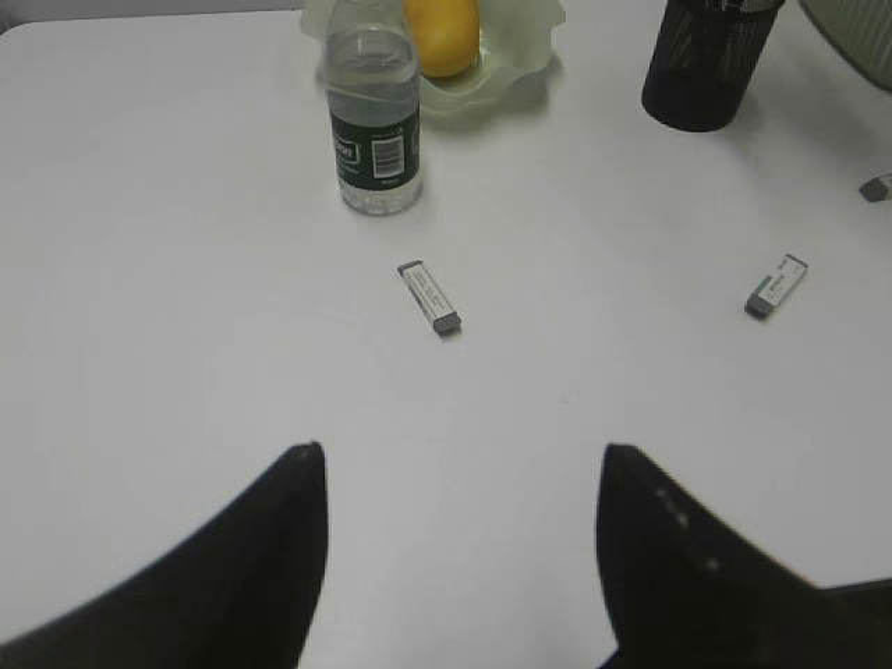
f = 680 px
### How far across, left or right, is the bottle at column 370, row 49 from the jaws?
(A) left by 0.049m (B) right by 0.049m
A

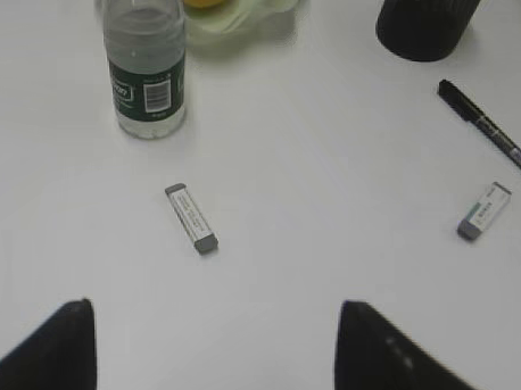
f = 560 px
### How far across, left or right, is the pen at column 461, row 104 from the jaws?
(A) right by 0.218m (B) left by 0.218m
A

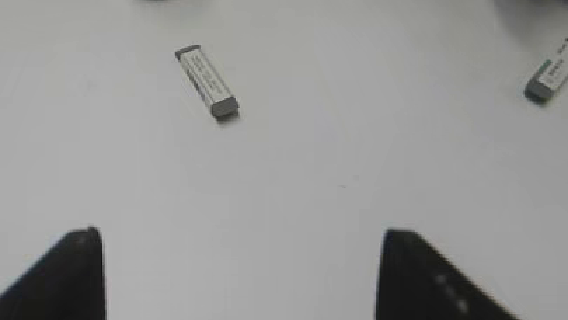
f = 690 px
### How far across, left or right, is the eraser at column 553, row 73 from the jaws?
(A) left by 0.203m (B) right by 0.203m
B

